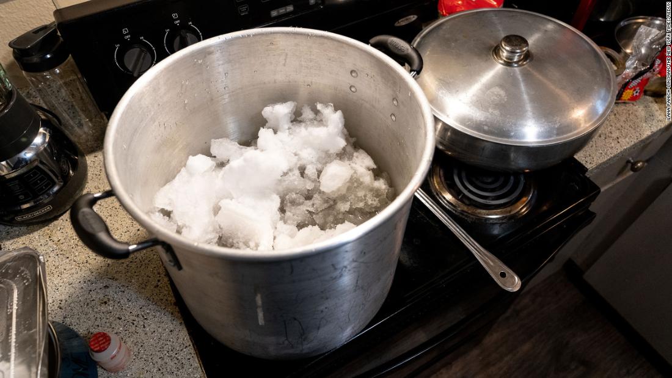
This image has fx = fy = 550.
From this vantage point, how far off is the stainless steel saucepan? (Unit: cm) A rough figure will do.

about 80 centimeters

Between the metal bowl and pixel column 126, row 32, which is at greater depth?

the metal bowl

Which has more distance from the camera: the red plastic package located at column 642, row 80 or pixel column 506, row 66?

the red plastic package located at column 642, row 80

